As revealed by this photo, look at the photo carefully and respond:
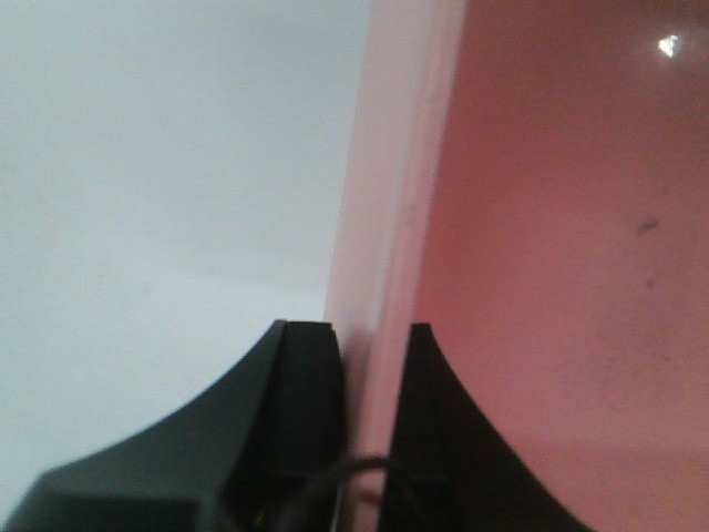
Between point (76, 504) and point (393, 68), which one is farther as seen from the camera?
point (393, 68)

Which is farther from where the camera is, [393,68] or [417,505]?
[393,68]

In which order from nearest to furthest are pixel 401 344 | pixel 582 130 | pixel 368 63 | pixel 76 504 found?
pixel 76 504 → pixel 401 344 → pixel 582 130 → pixel 368 63

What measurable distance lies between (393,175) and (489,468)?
0.384ft

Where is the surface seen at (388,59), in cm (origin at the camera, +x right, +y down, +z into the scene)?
(1.7, -6.6, 19.7)

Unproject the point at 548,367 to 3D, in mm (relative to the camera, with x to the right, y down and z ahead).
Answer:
(71, 43, 187)

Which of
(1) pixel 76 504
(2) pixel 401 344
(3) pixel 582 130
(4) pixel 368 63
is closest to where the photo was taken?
(1) pixel 76 504

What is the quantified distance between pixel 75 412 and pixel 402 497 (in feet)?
0.764

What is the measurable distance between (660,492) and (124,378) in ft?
0.730

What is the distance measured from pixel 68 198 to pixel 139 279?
4.7cm

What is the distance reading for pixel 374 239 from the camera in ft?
0.590

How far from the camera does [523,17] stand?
0.193 meters

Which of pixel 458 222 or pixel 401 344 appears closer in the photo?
pixel 401 344

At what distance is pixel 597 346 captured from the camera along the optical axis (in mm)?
177

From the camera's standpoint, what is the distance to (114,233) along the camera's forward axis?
0.225 m

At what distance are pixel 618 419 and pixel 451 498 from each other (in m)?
0.150

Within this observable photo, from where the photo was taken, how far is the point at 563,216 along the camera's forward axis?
170 mm

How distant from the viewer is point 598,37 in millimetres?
178

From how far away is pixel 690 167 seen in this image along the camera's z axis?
0.559 feet

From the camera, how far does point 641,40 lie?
6.88 inches

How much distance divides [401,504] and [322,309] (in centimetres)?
17.8

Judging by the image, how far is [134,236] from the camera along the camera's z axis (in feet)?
0.741

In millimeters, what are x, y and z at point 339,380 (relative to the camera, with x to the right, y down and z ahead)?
(0, 25, 98)
